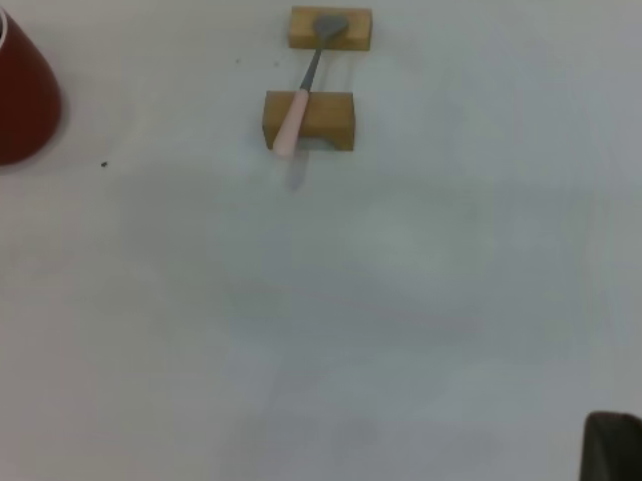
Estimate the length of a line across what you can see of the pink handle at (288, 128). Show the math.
Real size ≈ 4.9 cm
Endpoints: (281, 156), (300, 89)
Apparent size = √((300 − 281)² + (156 − 89)²) = 70 px
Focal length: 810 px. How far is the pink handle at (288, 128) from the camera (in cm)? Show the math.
Distance from the camera = focal length × real size / apparent size = 810 × 4.9 / 70 = 56.7 cm
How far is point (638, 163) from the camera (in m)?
0.570
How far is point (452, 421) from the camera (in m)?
0.482
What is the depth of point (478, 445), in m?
0.476
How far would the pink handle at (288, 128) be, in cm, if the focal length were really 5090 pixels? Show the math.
Distance from the camera = focal length × real size / apparent size = 5090 × 4.9 / 70 = 356.3 cm
